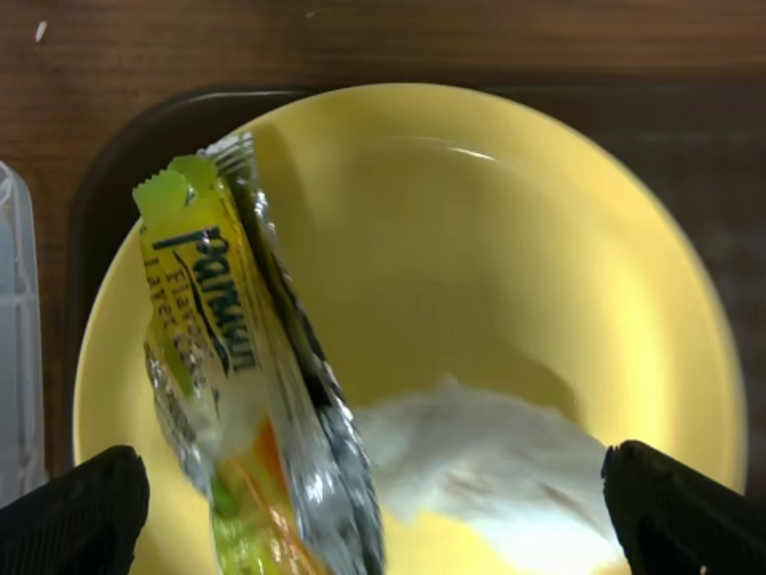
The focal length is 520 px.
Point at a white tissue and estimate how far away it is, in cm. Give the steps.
Position in the image: (481, 456)
Endpoints: (472, 528), (524, 403)
Apparent size = √((524 − 472)² + (528 − 403)²) = 135 px
Actual size ≈ 3.7 cm
Distance = focal length × actual size / apparent size = 520 × 3.7 / 135 = 14.3 cm
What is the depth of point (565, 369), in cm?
16.8
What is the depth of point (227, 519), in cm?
14.1
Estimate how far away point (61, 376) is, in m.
0.15
